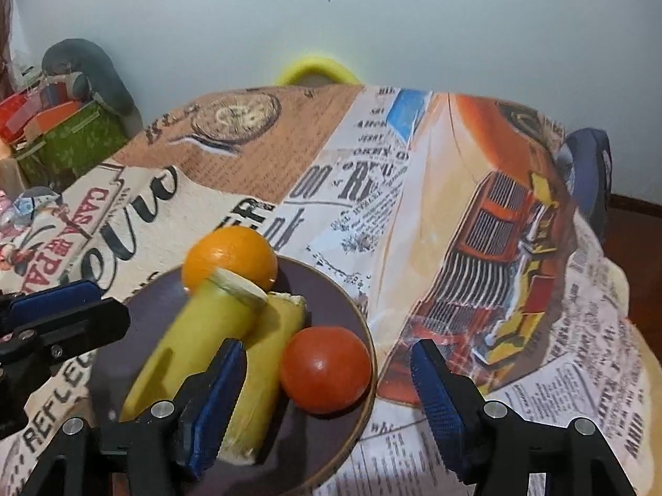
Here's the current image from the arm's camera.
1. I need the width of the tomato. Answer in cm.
About 4.9 centimeters, judging by the image.
